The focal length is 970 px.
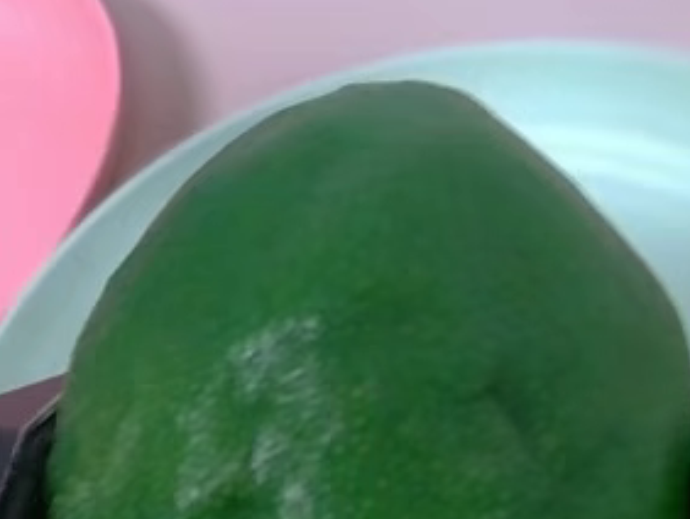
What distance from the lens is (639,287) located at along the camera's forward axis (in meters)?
0.081

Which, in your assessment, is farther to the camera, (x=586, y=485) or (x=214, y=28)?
(x=214, y=28)

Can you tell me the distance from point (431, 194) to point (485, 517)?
24 millimetres

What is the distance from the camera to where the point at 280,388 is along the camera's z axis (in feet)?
0.209

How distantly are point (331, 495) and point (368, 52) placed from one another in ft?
0.692

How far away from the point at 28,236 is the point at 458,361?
0.197 meters

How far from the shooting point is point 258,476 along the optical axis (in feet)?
0.203

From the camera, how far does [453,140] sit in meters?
0.079

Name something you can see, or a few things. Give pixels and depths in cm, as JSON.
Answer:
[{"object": "green fruit", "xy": [368, 490], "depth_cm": 6.2}]

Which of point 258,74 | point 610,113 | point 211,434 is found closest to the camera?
point 211,434

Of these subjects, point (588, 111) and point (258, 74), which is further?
point (258, 74)

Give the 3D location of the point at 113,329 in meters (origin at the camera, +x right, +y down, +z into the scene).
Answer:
(-0.018, 0.005, 0.072)

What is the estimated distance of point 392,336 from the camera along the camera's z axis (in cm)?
6.6

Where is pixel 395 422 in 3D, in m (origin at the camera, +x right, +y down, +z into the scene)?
(0.003, 0.011, 0.064)

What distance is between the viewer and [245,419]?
0.207 feet

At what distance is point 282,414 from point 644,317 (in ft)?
0.106

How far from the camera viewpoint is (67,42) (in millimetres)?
282

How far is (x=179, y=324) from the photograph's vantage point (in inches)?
2.68
